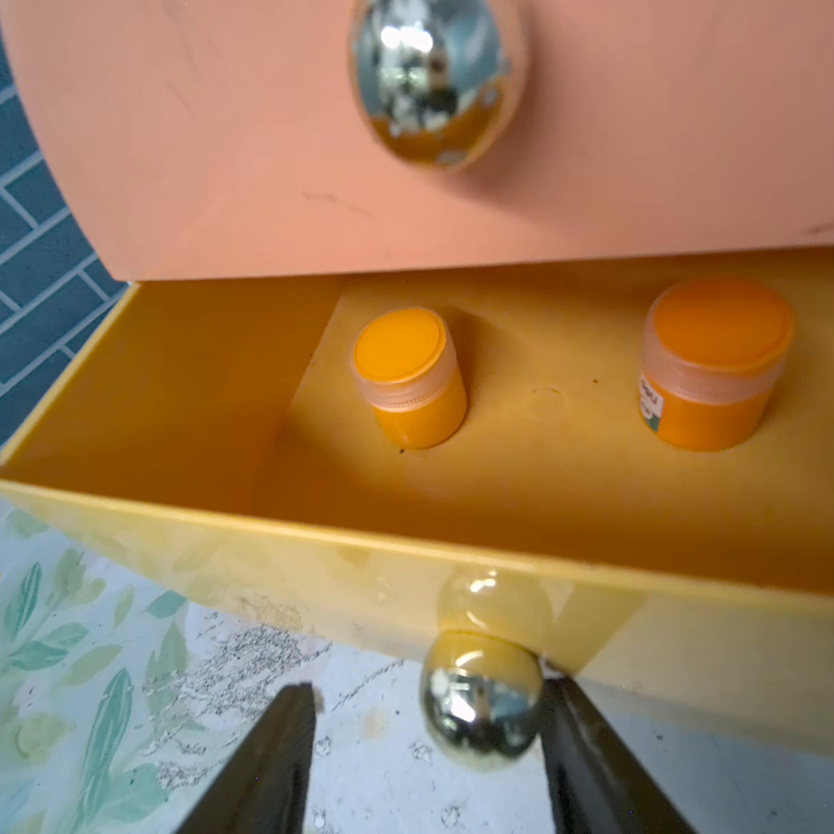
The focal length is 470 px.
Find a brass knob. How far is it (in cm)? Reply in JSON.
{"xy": [438, 56], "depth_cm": 5.2}
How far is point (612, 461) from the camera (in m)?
0.147
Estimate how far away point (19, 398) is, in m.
0.476
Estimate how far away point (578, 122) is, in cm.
6.3
